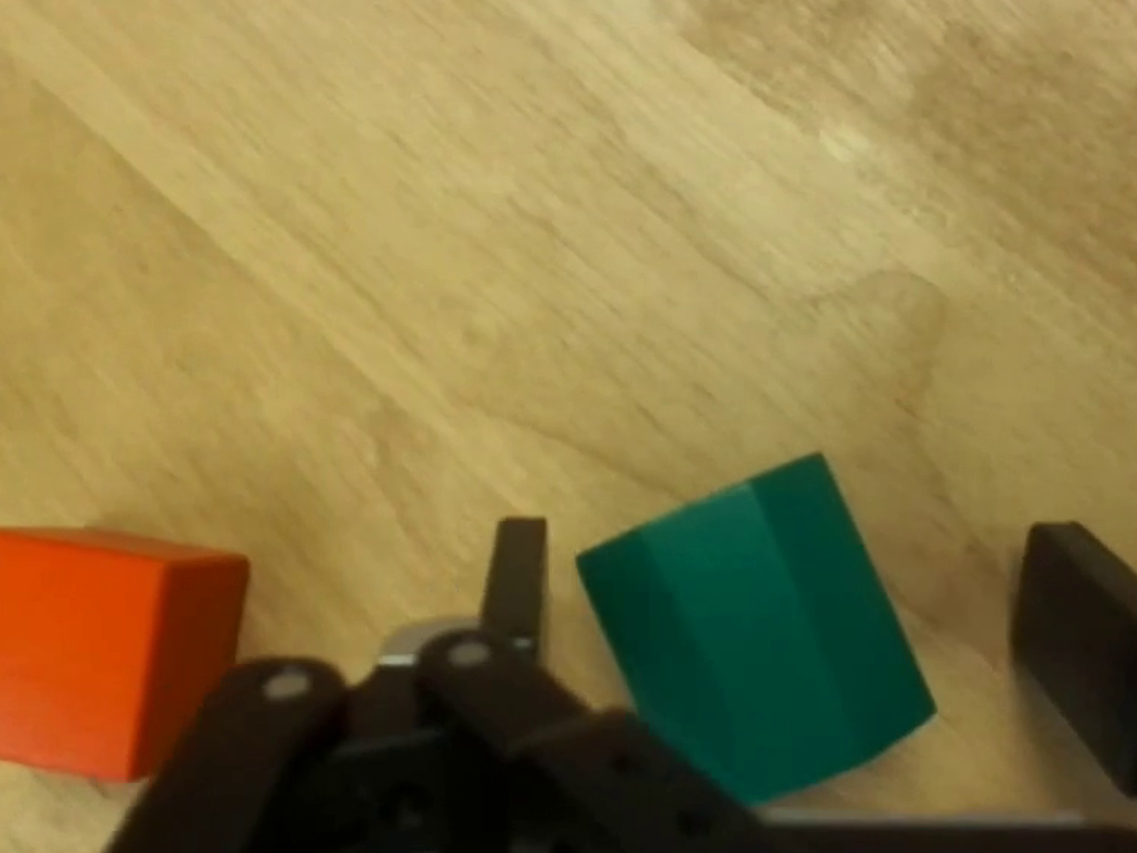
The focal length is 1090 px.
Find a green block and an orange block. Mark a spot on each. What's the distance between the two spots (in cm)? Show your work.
Green block: at (756, 633), depth ≈ 13.7 cm
Orange block: at (85, 652), depth ≈ 16.0 cm
Difference across the image ≈ 9.5 cm
Depth difference = 16.0 − 13.7 = 2.3 cm
Straight-line distance = √(difference across the image² + depth difference²) = √(9.5² + 2.3²) = 9.8 cm
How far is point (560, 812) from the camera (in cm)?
9.2
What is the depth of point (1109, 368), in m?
0.170
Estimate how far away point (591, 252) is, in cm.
18.3
